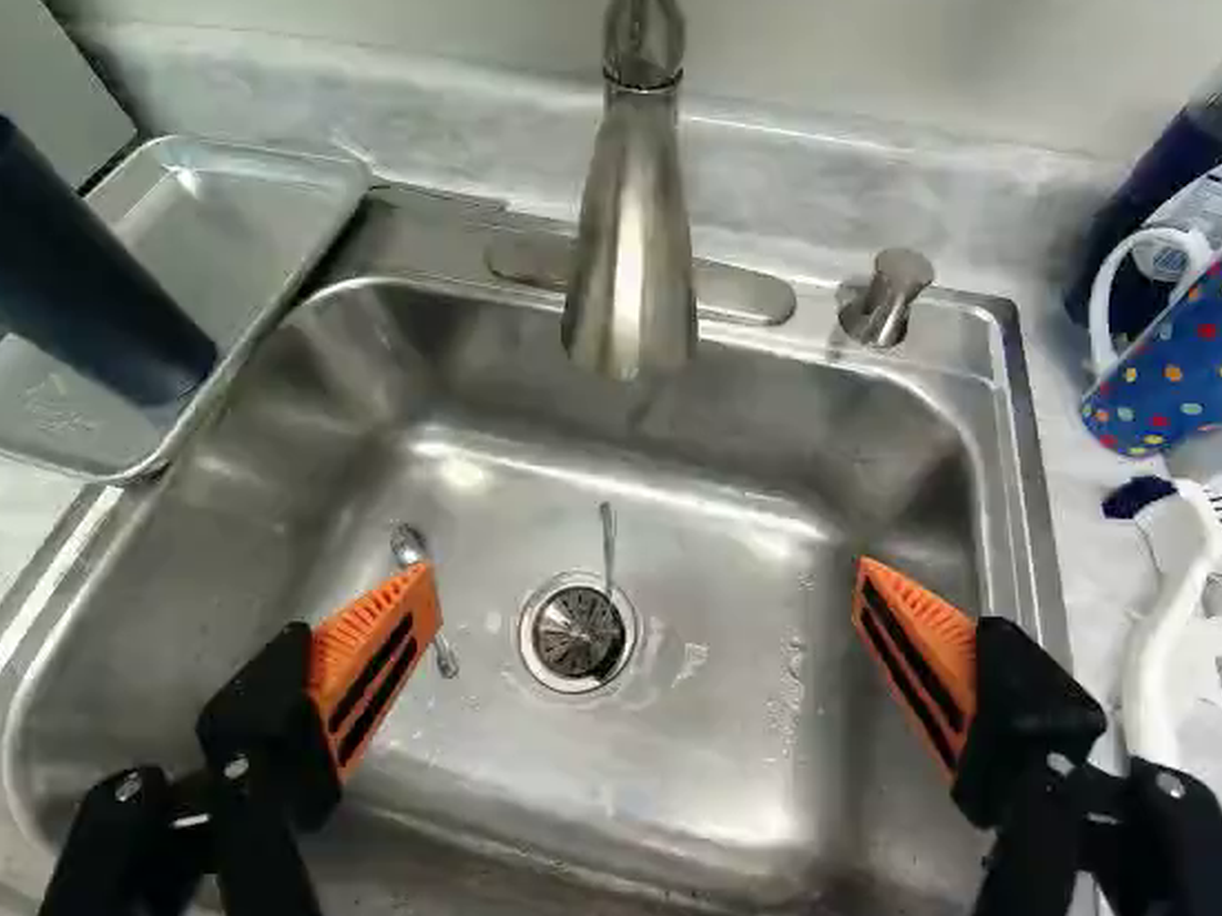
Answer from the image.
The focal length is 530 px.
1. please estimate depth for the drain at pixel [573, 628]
51.9 centimetres
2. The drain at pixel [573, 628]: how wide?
10.9 centimetres
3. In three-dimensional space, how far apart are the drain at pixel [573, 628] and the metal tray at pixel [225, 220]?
49.3 centimetres
